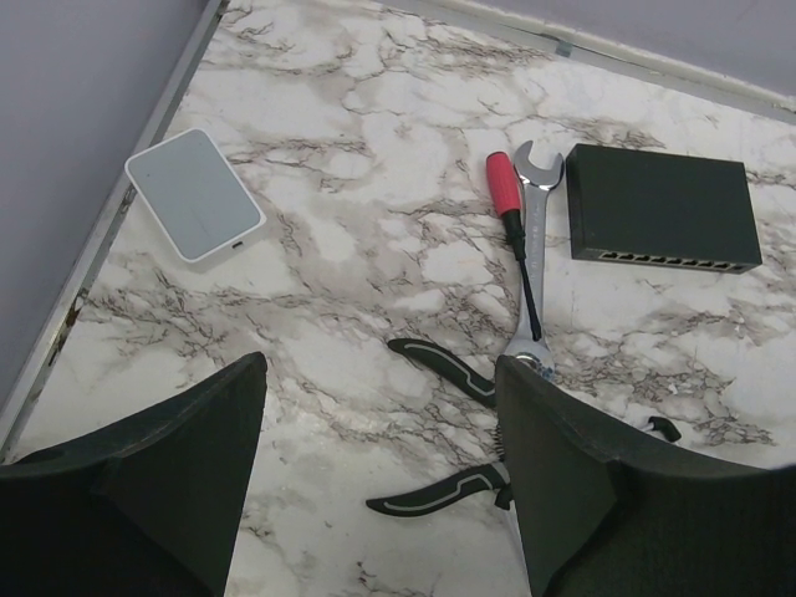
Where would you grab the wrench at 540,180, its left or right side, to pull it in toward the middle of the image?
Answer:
left
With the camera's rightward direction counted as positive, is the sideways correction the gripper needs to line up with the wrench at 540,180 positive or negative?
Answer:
positive
